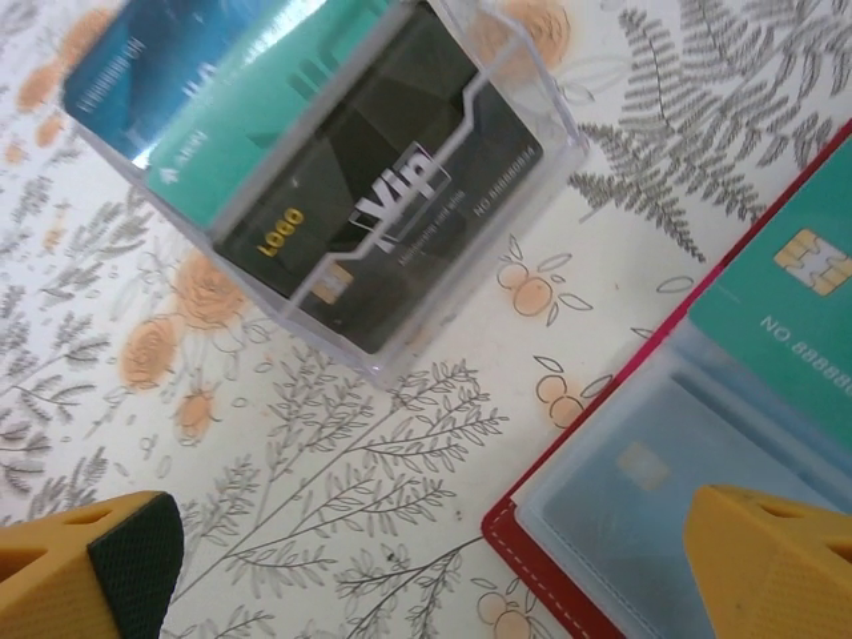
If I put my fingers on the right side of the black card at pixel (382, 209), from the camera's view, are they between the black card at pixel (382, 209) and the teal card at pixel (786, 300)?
yes
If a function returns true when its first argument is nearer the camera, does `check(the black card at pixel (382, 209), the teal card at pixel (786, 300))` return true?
no
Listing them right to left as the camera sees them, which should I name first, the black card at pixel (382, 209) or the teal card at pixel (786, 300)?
the teal card
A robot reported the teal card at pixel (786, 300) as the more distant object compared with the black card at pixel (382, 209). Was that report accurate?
no
